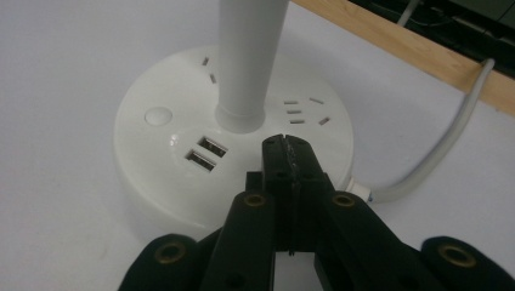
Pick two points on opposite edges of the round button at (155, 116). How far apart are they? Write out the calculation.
Physical span ≈ 1.2 cm
Opposite edges: (145, 116), (171, 116)
Span in the image = 171 - 145 = 26 px
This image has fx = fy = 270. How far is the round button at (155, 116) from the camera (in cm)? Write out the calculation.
Distance from the camera = focal length * physical span / span in the image = 270 * 1.2 / 26 = 12.5 cm
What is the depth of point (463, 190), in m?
0.157
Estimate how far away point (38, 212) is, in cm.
12.0
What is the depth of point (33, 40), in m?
0.182
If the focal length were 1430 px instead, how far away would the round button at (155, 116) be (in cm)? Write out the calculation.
Distance from the camera = focal length * physical span / span in the image = 1430 * 1.2 / 26 = 66.0 cm
